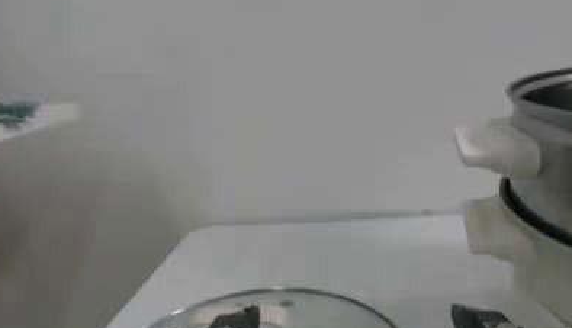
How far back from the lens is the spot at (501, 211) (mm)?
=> 315
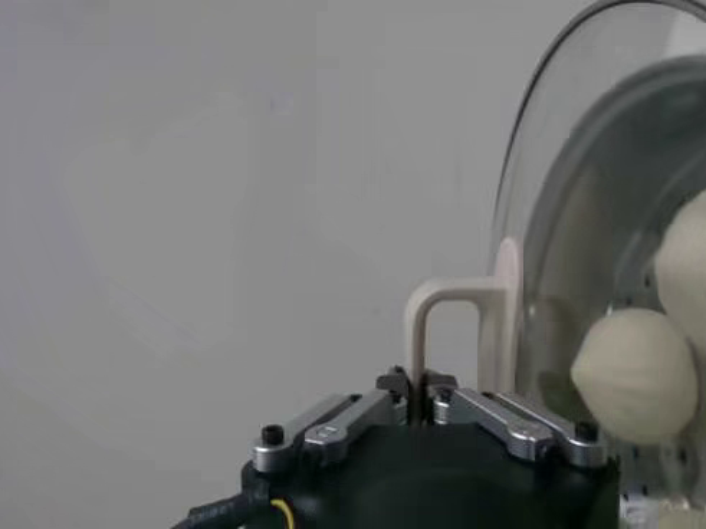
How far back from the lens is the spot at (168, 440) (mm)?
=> 583
